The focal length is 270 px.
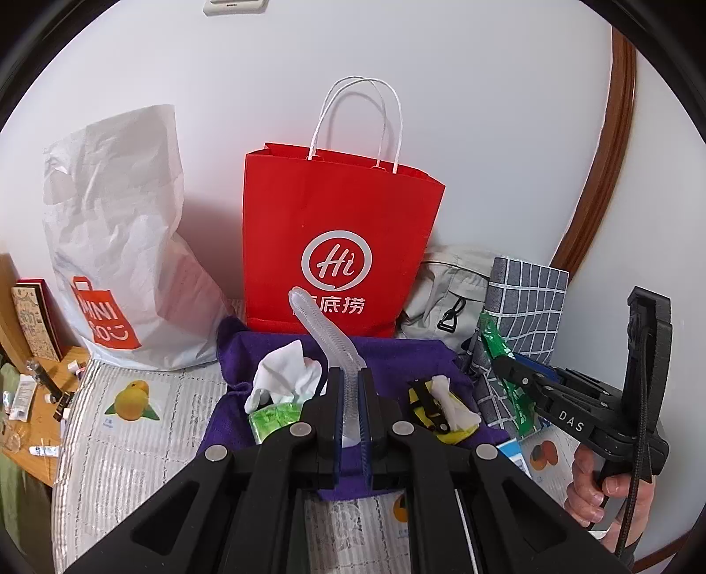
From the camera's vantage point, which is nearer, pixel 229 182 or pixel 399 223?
pixel 399 223

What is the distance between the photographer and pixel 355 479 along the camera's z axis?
0.790ft

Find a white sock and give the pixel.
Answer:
[287, 375]

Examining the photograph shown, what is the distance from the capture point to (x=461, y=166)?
0.39 meters

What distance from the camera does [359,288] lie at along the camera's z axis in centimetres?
35.2

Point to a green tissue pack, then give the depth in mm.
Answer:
(273, 417), 264 mm

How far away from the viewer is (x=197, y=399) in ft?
0.98

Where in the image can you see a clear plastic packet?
(324, 329)

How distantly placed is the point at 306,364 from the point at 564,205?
0.67 meters

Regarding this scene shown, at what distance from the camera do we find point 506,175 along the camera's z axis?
403 millimetres

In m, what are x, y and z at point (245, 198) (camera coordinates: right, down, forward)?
(-0.108, -0.113, 0.255)

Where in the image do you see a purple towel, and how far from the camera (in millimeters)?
[396,353], 415 millimeters

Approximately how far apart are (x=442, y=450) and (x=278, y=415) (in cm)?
23.9

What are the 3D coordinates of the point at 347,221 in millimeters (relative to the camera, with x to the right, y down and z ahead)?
(-1, -94, 291)

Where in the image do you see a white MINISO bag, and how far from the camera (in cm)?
(118, 247), 17.2 cm

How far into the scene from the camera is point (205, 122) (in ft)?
0.89

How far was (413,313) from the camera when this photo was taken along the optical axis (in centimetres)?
43.0

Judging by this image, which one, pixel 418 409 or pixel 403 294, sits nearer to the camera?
pixel 418 409

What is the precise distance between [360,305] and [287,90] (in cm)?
31.9

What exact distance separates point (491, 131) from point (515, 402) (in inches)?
16.76

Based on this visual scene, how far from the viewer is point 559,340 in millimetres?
572

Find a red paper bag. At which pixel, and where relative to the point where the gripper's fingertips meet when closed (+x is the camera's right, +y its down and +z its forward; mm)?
(339, 238), offset (-9, -112, 171)

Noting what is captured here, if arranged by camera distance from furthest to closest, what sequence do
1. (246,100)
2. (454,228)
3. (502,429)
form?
(454,228)
(502,429)
(246,100)
